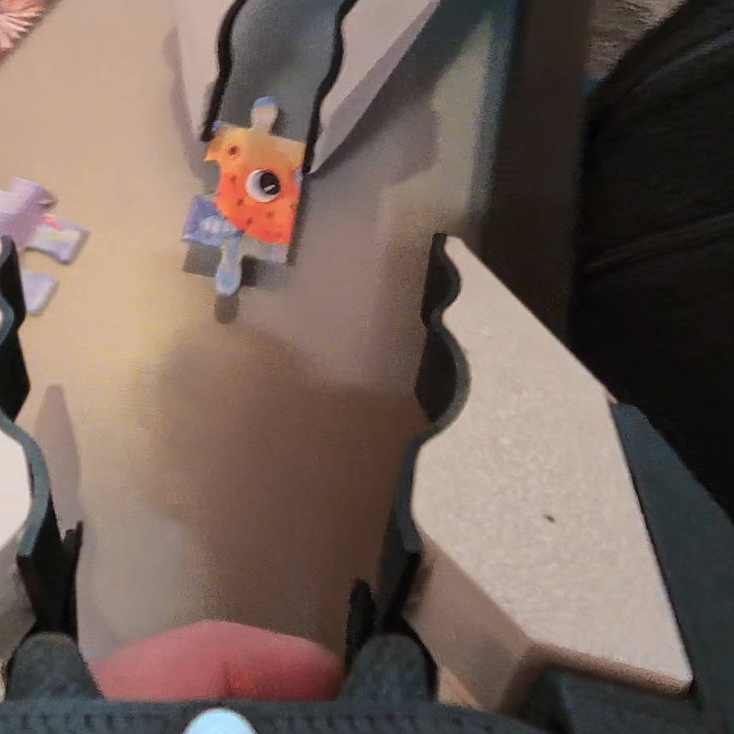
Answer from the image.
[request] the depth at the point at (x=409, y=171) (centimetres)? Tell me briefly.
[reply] The point at (x=409, y=171) is at a depth of 24.2 cm.
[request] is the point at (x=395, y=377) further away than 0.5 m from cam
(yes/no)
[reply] no
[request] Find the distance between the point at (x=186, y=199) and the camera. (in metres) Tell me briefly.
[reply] Along the camera's viewing axis, the point at (x=186, y=199) is 0.213 m out.
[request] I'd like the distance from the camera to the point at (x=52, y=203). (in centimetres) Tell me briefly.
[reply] The point at (x=52, y=203) sits 19.8 cm from the camera.
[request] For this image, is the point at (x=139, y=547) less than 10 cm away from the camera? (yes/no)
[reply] no
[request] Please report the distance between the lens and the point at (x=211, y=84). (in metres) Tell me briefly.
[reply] The distance from the camera to the point at (x=211, y=84) is 0.184 m.
